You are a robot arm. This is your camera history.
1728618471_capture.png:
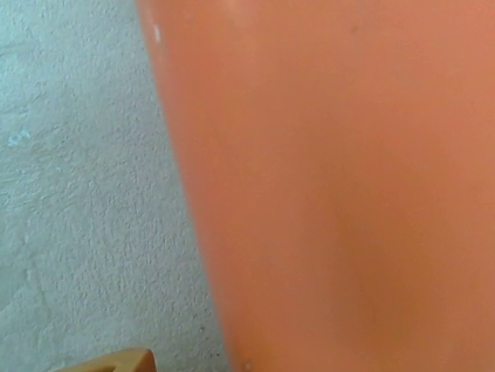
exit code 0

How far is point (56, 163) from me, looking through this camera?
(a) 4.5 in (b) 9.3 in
a
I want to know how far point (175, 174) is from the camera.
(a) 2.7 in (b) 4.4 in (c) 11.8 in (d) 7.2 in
b
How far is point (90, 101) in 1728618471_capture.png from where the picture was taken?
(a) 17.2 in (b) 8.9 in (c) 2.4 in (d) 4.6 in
d
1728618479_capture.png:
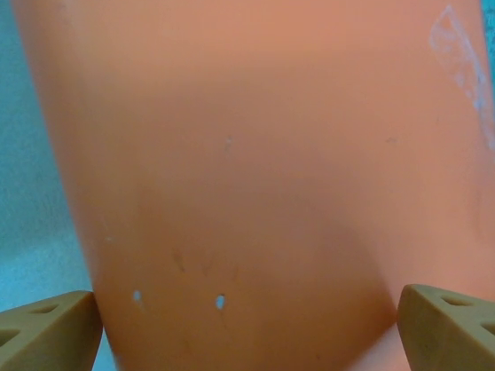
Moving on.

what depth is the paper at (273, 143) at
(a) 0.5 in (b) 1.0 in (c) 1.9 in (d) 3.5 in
d
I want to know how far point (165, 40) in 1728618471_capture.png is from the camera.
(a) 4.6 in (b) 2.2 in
a
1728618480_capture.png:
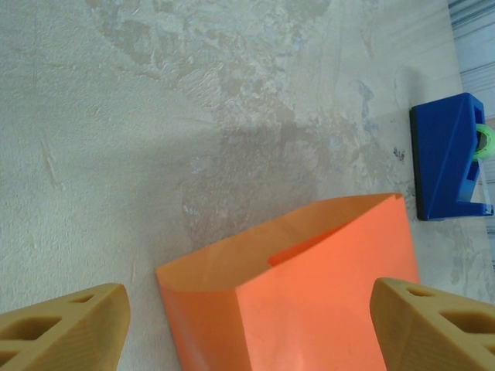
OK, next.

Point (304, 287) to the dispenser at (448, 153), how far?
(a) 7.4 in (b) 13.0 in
b
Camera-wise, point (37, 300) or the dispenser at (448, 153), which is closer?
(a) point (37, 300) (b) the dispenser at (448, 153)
a
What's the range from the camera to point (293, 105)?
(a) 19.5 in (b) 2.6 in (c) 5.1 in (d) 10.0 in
d
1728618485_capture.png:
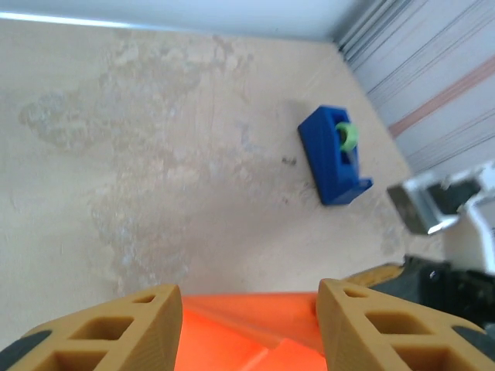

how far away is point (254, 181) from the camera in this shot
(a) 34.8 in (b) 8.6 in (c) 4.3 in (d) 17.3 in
d
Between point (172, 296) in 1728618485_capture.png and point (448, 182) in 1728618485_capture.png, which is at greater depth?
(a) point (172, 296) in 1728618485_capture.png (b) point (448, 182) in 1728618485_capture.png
b
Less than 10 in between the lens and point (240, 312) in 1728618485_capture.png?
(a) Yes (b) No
a
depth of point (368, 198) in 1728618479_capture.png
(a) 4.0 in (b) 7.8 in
a
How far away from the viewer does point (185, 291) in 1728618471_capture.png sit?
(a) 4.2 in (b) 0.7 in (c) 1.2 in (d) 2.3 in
a
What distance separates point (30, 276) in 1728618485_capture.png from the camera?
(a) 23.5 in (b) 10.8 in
b
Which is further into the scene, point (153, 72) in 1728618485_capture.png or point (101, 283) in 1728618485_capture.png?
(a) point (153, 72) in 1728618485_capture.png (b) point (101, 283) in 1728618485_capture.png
a
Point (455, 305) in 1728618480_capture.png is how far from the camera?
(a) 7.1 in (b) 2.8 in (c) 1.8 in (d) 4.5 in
b
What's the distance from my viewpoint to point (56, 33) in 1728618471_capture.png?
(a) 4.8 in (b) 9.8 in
a
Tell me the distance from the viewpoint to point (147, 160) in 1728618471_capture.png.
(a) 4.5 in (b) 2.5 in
a
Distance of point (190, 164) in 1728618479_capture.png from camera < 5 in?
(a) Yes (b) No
a
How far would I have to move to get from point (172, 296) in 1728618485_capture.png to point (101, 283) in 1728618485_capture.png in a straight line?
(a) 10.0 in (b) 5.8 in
a
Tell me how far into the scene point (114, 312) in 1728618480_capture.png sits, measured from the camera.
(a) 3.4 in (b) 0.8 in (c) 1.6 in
a
